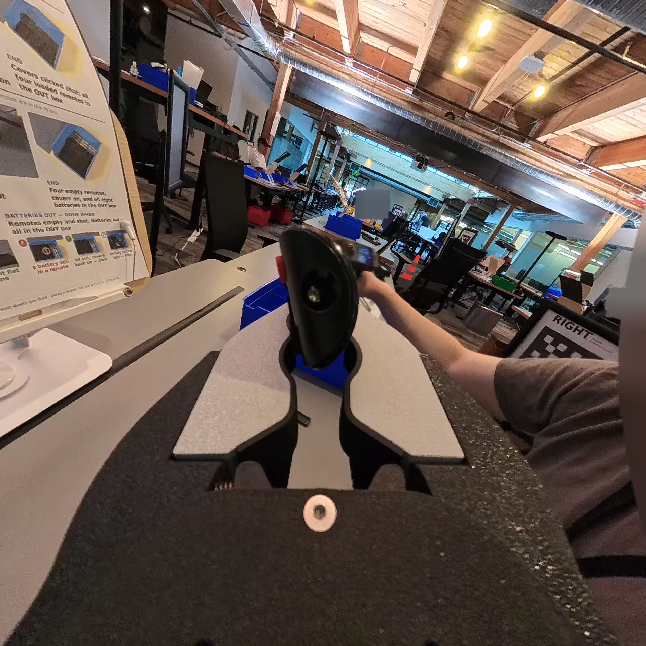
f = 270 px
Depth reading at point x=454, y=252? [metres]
2.00 metres
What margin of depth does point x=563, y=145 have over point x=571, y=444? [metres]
4.48 metres
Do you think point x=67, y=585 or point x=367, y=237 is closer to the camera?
Point x=67, y=585
